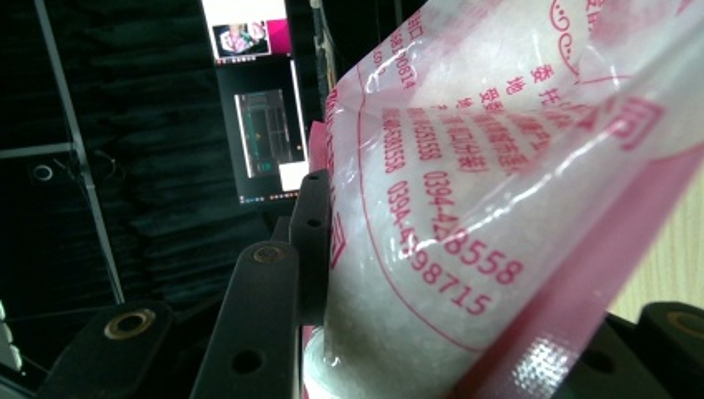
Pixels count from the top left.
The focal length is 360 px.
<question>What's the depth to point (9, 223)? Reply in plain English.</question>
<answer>Its depth is about 2.52 m.</answer>
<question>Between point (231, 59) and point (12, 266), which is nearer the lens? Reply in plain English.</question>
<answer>Pretty sure it's point (231, 59).</answer>
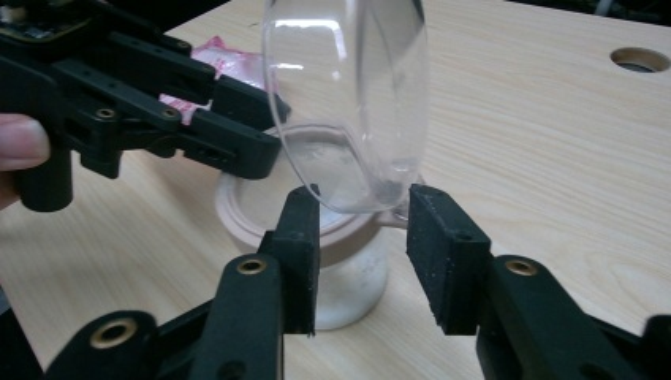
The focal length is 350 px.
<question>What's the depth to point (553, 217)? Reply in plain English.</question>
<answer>Its depth is about 0.23 m.</answer>
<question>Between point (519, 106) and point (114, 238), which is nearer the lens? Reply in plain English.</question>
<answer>Pretty sure it's point (114, 238).</answer>
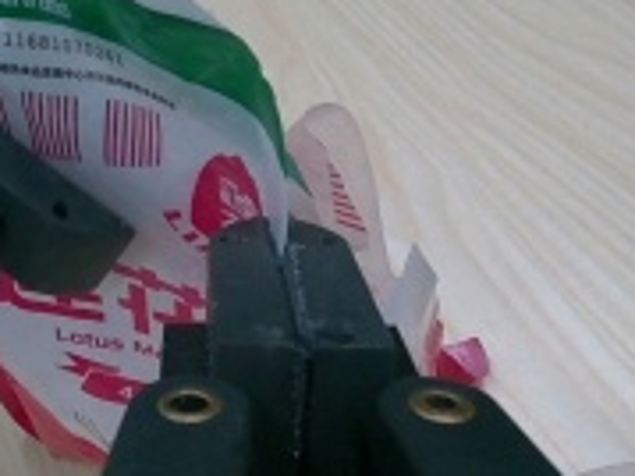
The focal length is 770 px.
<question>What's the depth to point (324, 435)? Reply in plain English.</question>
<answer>Its depth is about 0.08 m.</answer>
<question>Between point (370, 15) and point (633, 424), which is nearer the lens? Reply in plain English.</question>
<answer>Pretty sure it's point (633, 424).</answer>
